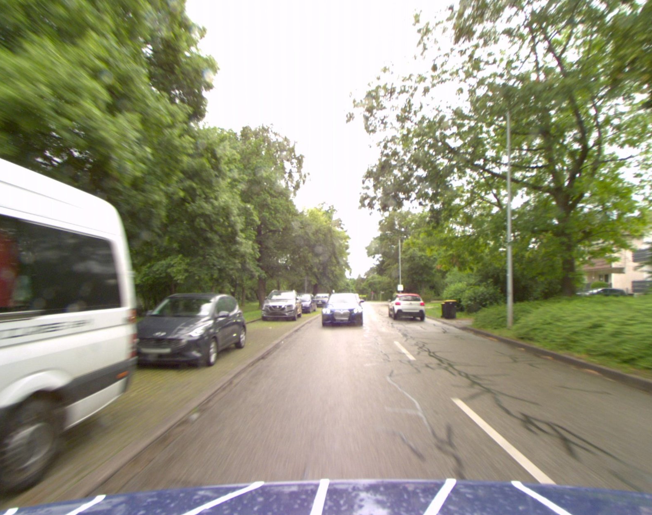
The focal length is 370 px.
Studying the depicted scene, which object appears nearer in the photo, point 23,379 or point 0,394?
point 0,394

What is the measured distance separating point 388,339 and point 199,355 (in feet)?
23.9

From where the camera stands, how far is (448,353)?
398 inches

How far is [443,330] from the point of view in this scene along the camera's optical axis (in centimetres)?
1594

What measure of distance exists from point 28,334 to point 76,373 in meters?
0.64

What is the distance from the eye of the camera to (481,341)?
42.4 feet

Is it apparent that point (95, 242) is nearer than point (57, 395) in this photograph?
No

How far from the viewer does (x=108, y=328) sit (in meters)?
3.84

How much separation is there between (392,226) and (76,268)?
6201 cm

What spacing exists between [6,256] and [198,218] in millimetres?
9865

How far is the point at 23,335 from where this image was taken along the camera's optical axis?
9.27 feet

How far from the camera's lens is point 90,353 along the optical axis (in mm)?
3532

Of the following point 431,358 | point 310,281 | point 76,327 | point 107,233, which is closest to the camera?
point 76,327

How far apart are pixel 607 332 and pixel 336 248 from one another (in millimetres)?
29667

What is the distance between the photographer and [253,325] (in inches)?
674

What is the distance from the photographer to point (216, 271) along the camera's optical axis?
40.8ft

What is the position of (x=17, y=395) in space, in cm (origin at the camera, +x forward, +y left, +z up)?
(268, 228, -102)

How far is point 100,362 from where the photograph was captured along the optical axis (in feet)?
12.0

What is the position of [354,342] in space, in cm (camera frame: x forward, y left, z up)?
(1189, -93, -276)

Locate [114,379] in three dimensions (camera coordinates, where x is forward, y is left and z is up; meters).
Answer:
(3.89, 2.26, -1.31)

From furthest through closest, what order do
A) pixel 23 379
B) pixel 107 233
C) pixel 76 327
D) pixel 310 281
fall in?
pixel 310 281, pixel 107 233, pixel 76 327, pixel 23 379

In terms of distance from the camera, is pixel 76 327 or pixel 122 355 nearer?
pixel 76 327

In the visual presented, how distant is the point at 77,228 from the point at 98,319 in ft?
2.99
